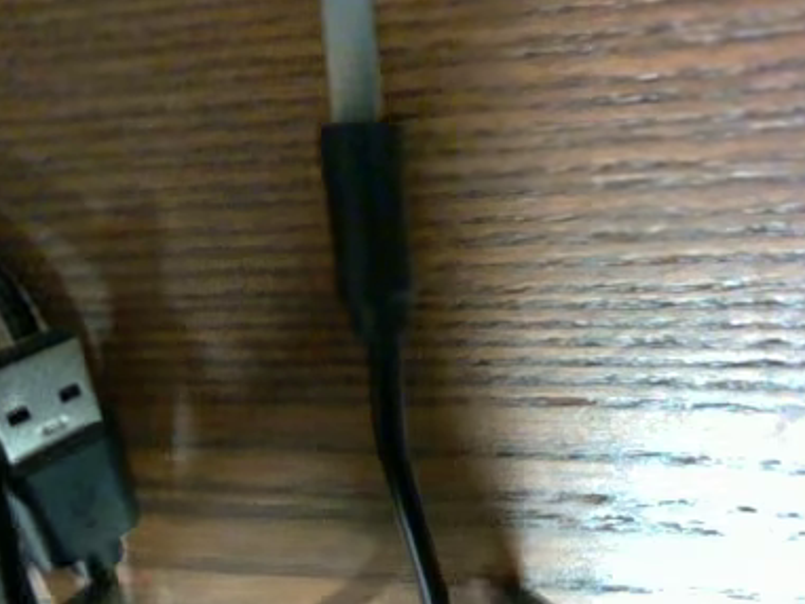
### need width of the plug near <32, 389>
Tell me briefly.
The plug near <32, 389>: about 0.5 inches.

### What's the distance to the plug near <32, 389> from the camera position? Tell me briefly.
3.2 inches.

